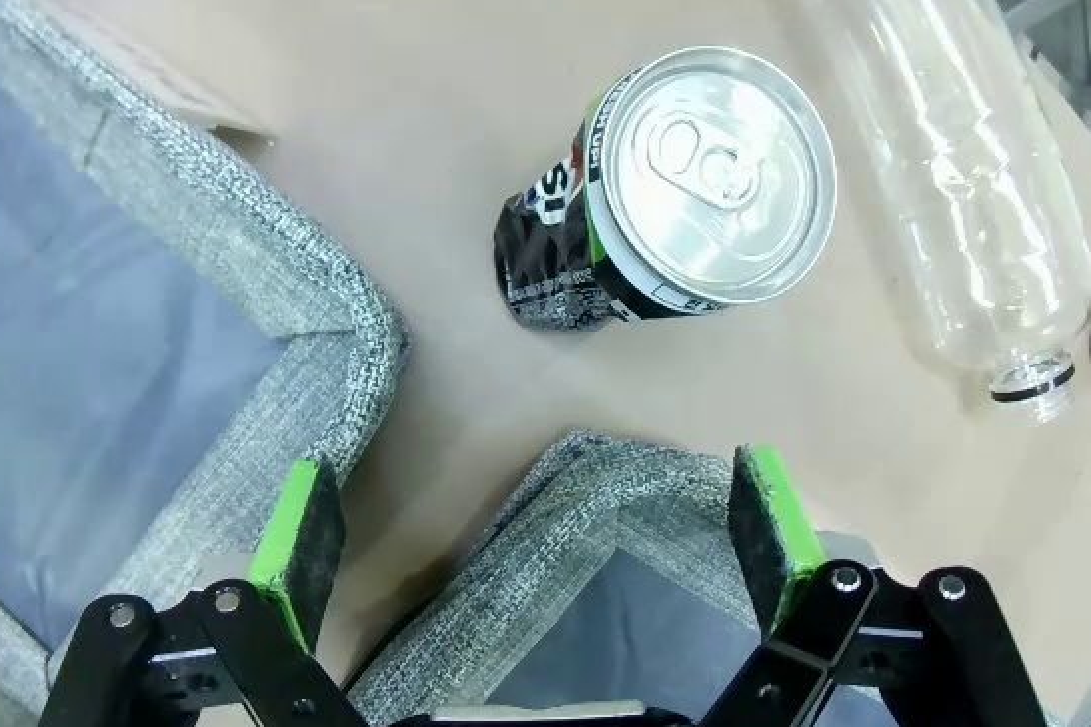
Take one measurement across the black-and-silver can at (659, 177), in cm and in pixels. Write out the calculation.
Physical size ≈ 5.0 cm
Edge pixels: (645, 68), (678, 314)
Size in pixels = √((678 - 645)² + (314 - 68)²) = 248 px
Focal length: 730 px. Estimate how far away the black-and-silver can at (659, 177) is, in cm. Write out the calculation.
Depth = focal length × physical size / size in pixels = 730 × 5.0 / 248 = 14.7 cm
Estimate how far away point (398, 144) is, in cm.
26.3
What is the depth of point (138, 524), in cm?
22.4
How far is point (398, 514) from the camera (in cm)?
24.7
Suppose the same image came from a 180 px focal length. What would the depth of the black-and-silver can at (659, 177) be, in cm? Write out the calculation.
Depth = focal length × physical size / size in pixels = 180 × 5.0 / 248 = 3.6 cm
